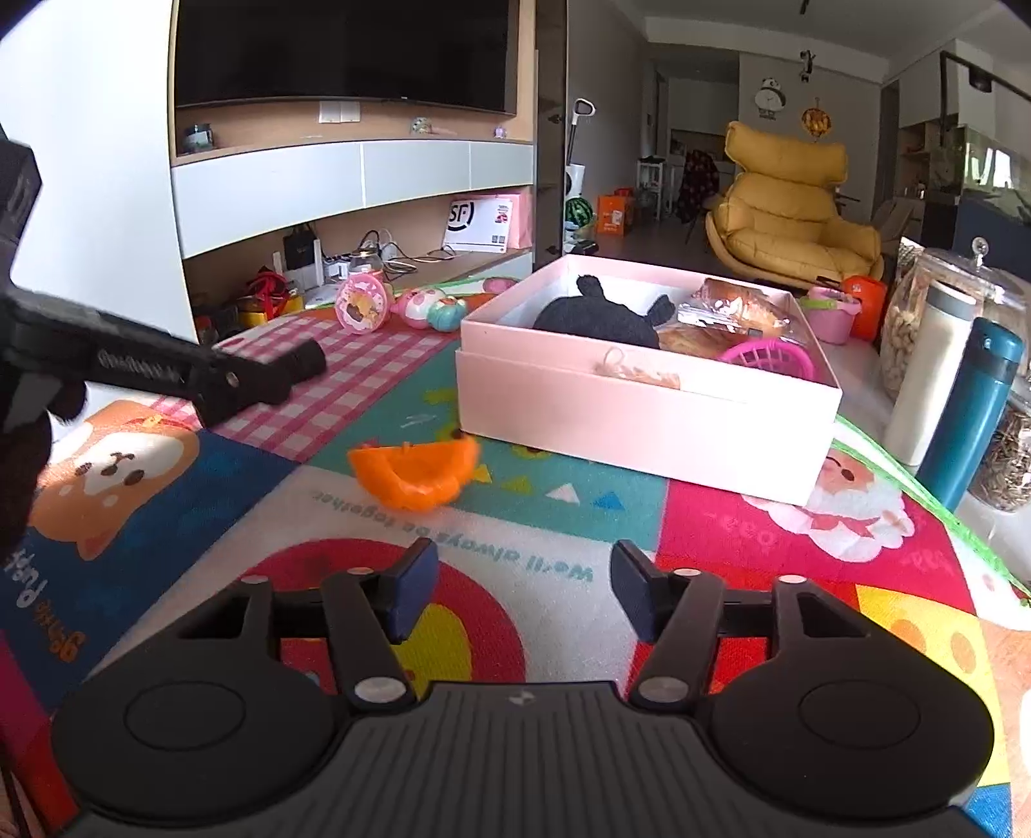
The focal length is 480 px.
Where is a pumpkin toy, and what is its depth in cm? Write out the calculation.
Location: (415, 474)
Endpoints: (357, 481), (475, 471)
Apparent size = sqrt((475 - 357)**2 + (481 - 471)**2) = 118 px
True size ~ 5.5 cm
Distance from the camera = focal length * true size / apparent size = 480 * 5.5 / 118 = 22.4 cm
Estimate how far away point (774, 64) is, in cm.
345.4
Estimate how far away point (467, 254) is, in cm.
192.1
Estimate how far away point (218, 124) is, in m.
0.786
